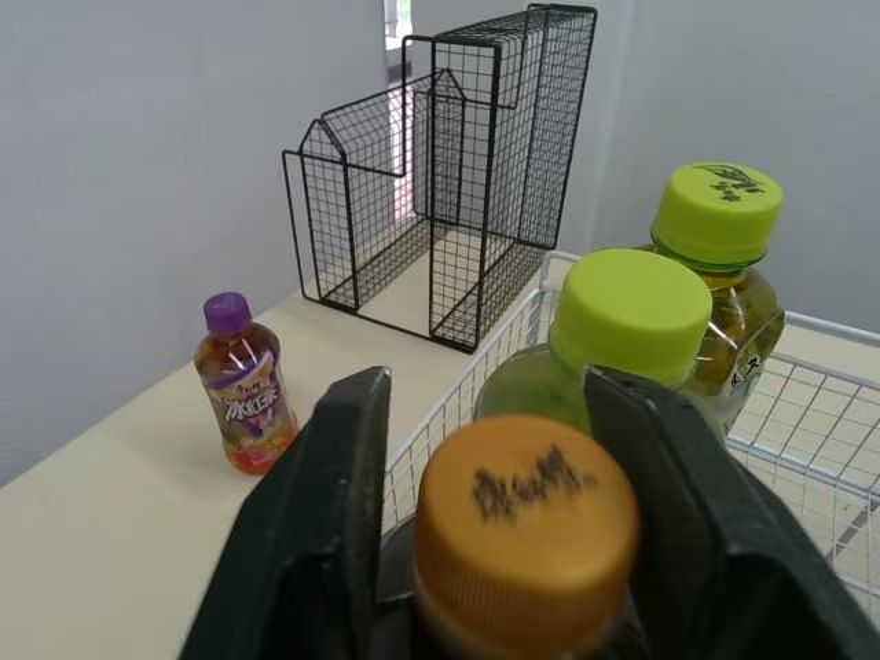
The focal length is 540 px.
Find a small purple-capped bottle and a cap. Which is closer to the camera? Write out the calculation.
Small purple-capped bottle: at (245, 399), depth ~ 39.0 cm
Cap: at (525, 528), depth ~ 6.3 cm
Comparison: 6.3 < 39.0
Answer: cap
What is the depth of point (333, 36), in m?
0.771
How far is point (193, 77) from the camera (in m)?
0.612
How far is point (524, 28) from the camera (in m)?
0.513
